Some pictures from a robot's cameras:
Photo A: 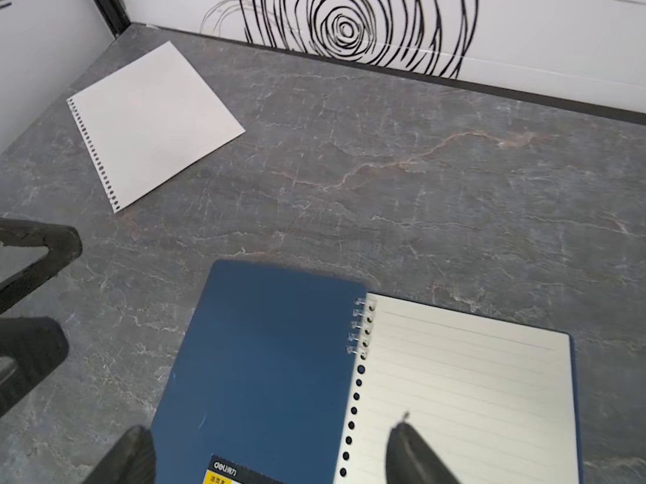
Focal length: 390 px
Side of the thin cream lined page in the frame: right.
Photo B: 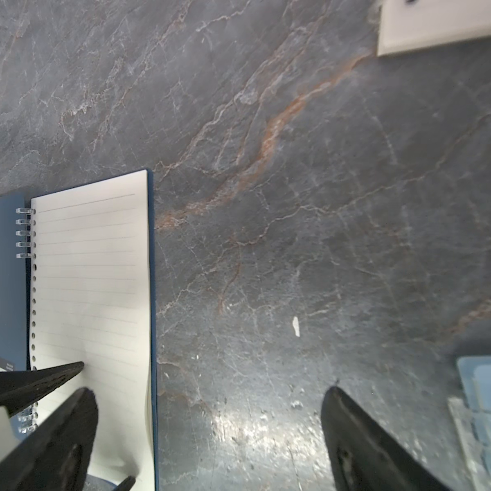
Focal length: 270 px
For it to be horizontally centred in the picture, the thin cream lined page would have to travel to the right.
